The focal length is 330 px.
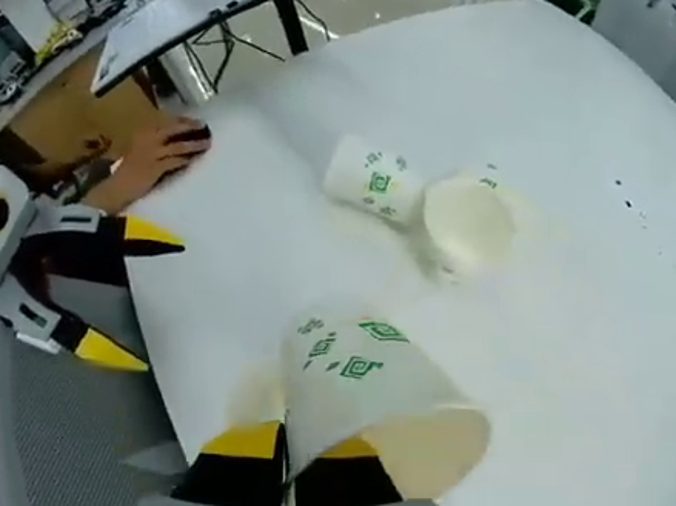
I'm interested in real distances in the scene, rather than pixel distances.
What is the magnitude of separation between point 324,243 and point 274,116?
0.214 m

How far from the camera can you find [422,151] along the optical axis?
0.356m

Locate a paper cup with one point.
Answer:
[374, 388]

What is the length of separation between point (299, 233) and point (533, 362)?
0.263m

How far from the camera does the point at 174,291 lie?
312 millimetres

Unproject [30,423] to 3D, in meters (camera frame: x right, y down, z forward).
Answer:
(-0.253, 0.146, 0.148)

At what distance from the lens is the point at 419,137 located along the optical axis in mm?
365

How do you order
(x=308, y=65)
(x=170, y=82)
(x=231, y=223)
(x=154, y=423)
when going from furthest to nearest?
(x=170, y=82) → (x=308, y=65) → (x=231, y=223) → (x=154, y=423)

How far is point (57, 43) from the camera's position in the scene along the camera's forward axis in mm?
993

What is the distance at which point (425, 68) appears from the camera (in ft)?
1.411

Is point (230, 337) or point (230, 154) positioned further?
point (230, 154)

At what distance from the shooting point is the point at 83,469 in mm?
164

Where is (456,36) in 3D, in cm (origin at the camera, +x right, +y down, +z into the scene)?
(23.7, -40.0, 47.5)

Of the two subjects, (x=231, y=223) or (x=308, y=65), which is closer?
(x=231, y=223)

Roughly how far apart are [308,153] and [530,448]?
39.1cm

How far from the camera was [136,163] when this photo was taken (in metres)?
0.354

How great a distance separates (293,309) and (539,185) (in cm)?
31.1

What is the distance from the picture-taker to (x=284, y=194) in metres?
0.349
